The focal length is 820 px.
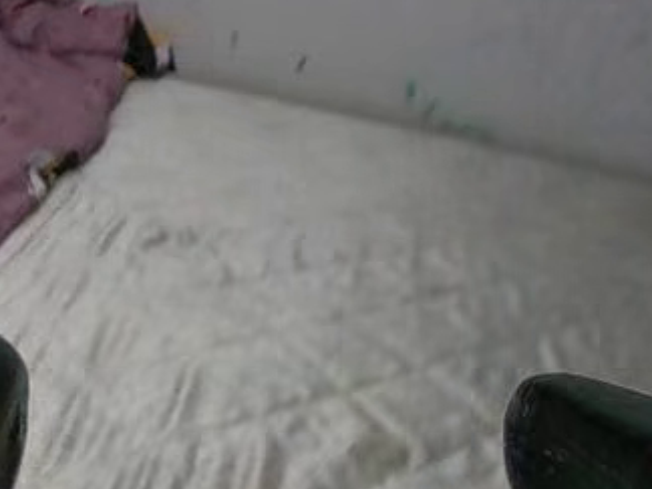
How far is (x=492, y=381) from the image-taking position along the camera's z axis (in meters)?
0.751

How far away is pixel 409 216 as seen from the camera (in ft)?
3.426

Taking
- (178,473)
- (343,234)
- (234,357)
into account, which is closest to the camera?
(178,473)

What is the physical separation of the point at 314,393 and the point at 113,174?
1.440 feet

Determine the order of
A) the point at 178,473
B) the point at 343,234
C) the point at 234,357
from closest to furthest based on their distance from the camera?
the point at 178,473, the point at 234,357, the point at 343,234

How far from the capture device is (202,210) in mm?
934

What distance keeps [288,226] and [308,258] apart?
0.230 feet

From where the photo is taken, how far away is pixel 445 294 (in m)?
0.879

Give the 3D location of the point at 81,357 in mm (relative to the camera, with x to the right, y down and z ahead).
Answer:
(-199, 92, 646)

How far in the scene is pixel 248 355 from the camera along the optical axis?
70.0cm

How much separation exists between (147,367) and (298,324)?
0.534ft

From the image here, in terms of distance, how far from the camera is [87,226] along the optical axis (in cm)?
84.4

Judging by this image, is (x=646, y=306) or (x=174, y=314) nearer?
(x=174, y=314)

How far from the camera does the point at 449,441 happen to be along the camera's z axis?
2.157 ft

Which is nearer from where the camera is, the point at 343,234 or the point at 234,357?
the point at 234,357

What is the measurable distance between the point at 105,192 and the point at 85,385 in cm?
35.8

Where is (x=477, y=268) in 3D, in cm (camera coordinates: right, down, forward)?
(16.8, 3.0, 95.1)

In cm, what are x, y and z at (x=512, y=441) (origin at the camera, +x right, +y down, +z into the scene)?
(2.3, 2.5, 10.4)

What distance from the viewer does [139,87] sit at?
4.149 ft

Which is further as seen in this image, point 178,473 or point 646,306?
point 646,306

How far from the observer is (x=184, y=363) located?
0.670 meters

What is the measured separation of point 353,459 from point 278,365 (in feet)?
0.400

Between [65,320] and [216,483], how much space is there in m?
0.225
